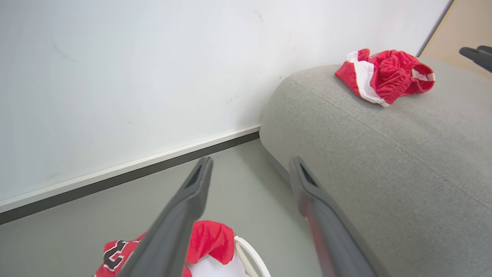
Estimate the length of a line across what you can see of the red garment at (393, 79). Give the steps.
Physical size ~ 19.3 cm
Edge pixels: (347, 56), (420, 93)
Size in the image = sqrt((420 - 347)**2 + (93 - 56)**2) = 82 px
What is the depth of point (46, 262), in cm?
38.0
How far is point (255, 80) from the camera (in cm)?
60.4
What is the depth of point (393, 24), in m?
0.83
